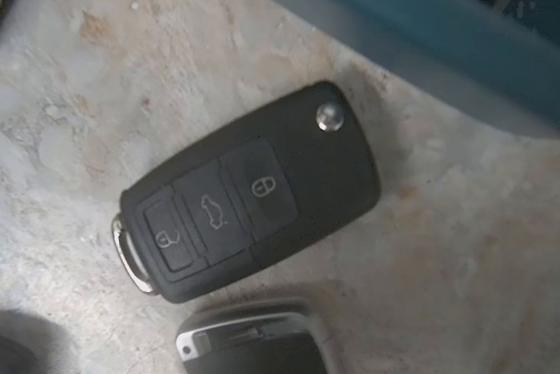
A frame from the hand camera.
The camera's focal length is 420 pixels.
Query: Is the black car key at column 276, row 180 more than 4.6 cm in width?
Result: No
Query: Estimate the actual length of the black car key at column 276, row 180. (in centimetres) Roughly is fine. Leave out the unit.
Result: 7
